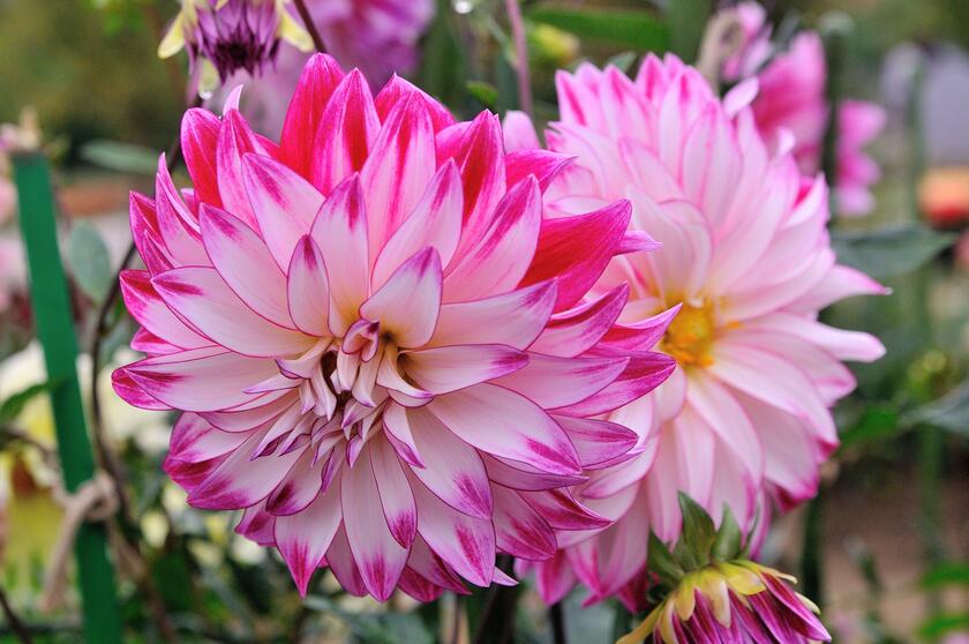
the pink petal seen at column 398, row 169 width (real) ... 1.6 cm
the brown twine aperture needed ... 0.6 cm
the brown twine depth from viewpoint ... 46.8 cm
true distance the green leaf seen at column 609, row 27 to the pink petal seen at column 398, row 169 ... 20.9 cm
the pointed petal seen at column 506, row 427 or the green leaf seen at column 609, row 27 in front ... The pointed petal
